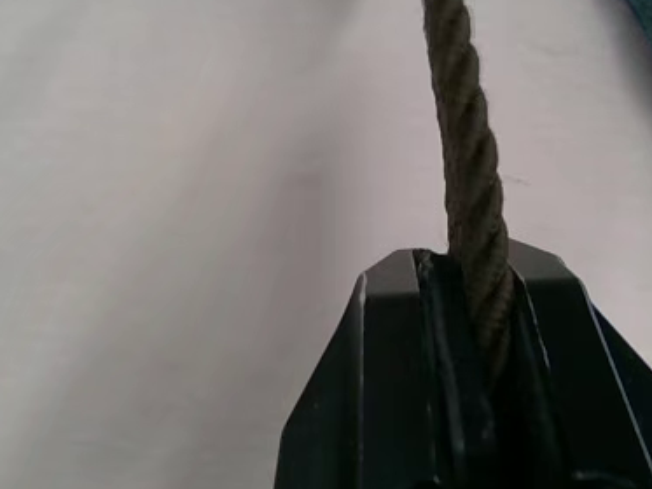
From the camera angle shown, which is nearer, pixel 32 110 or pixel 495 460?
pixel 495 460

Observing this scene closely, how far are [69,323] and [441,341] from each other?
126mm

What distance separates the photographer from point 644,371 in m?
0.063

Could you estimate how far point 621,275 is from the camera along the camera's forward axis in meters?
0.167

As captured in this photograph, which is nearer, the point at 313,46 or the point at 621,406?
the point at 621,406

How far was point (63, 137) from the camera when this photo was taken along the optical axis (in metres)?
0.192

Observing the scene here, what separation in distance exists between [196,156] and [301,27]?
0.052 m

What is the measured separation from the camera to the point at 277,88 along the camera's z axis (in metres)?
0.195

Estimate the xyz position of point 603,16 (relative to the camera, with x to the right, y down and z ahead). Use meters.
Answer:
(0.086, -0.071, 0.204)

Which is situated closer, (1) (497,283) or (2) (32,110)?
(1) (497,283)

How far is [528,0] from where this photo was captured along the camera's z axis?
0.680 feet

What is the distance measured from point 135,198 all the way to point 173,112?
0.090 ft

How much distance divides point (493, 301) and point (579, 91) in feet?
0.474

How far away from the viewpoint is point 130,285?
0.567 ft

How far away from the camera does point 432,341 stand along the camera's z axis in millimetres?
66

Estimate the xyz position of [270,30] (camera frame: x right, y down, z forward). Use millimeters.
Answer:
(-16, -63, 204)

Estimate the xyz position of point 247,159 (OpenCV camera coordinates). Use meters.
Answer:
(-0.021, -0.023, 0.186)

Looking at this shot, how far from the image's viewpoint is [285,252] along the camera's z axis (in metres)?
0.173

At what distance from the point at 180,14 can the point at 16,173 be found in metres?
0.066

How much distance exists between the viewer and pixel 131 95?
0.647 ft
